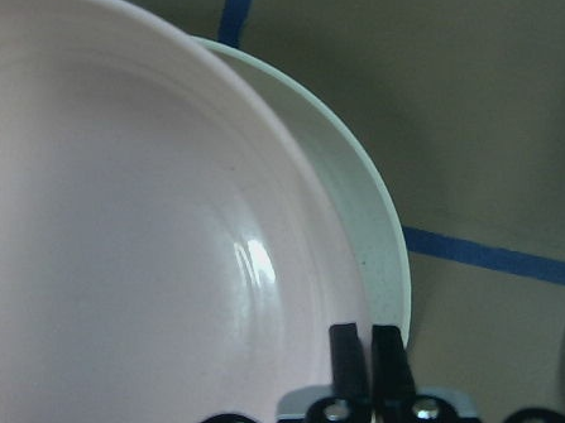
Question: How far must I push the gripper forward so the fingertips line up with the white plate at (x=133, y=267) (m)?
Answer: 0.038 m

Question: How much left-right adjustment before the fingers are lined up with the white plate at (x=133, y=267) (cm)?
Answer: Left by 7.5 cm

